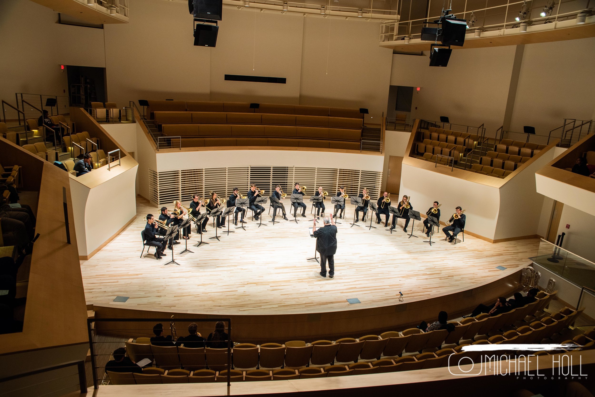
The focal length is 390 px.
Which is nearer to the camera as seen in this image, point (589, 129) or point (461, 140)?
point (589, 129)

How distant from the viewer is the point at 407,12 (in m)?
14.6

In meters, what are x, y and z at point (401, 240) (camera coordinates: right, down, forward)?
(2.72, 1.10, 10.17)

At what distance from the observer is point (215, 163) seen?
1219 centimetres

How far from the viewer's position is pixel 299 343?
529 centimetres

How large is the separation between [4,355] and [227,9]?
13.4m

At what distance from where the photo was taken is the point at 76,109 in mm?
10703

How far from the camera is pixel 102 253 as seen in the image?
27.6 ft

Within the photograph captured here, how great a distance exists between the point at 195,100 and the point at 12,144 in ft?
23.9

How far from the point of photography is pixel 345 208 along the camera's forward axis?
40.8ft

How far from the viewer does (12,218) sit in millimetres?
4695

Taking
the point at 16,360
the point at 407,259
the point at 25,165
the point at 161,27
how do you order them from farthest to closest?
1. the point at 161,27
2. the point at 407,259
3. the point at 25,165
4. the point at 16,360

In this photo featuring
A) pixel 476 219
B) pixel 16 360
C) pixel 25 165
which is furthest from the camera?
pixel 476 219

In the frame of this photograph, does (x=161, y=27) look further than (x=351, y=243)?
Yes

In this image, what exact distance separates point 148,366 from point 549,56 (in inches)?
493

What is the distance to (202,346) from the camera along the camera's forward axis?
5.12m

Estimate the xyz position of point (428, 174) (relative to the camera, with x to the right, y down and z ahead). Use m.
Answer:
(3.93, -0.72, 11.70)

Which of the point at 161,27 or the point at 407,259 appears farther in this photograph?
the point at 161,27

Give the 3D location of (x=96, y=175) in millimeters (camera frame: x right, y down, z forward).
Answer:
(-4282, -488, 8320)

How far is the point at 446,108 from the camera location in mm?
14469

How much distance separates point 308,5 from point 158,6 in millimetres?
4989

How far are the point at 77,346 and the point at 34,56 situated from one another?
11.2 m

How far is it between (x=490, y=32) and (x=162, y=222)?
948 centimetres
